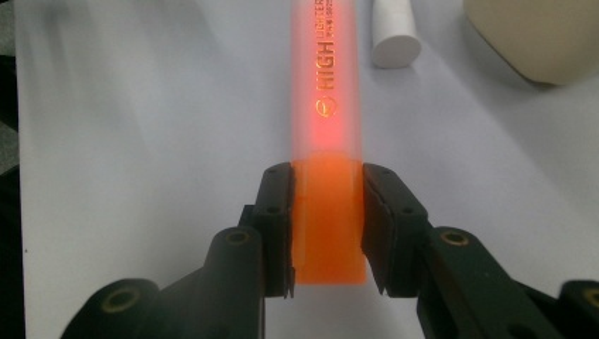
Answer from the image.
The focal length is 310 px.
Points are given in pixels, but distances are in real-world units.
The direct distance between pixel (x=31, y=219) and pixel (x=43, y=182) works out to 2.4 cm.
Pixel (x=99, y=273) and pixel (x=314, y=219) sit about 15.2 cm from each other.
Comparing pixel (x=43, y=182) and pixel (x=314, y=219), the smaller distance from the camera belongs to pixel (x=314, y=219).
Compared with pixel (x=99, y=273), pixel (x=108, y=117) is farther from the lens by 3.5 cm.
Pixel (x=137, y=43) sits 22.5 cm from the camera.
The distance from the camera to pixel (x=31, y=219) comes out to 18.9 cm.
The distance from the camera to pixel (x=44, y=157) is 20.3 cm.
Pixel (x=137, y=43) lies at a distance from pixel (x=44, y=157) of about 10.2 cm.
